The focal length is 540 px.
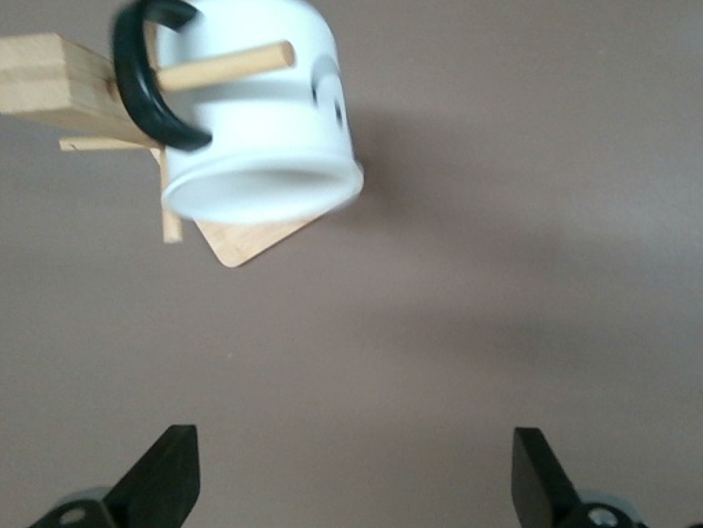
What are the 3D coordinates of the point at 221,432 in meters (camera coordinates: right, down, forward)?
(-0.132, 0.171, 0.558)

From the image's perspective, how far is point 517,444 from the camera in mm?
144

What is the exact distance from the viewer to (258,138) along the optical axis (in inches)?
8.93

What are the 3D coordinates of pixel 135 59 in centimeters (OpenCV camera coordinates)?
(-8.1, -7.7, 20.5)

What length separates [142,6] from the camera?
21.5 cm

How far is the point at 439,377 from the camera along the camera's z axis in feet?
1.769

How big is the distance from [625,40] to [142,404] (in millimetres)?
599

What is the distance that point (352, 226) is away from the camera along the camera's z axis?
52.7cm

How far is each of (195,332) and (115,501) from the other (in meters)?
0.440

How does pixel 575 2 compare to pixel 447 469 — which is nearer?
pixel 575 2

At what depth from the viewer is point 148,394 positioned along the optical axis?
55.7 centimetres

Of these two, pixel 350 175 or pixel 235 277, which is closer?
pixel 350 175

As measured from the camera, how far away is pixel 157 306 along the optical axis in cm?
54.7

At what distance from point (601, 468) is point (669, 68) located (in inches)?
16.12

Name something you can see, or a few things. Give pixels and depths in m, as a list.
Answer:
- cup (254, 110): 0.227 m

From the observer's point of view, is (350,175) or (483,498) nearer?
(350,175)

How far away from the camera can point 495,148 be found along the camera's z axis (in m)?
0.510

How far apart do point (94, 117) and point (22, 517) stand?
1.781 ft
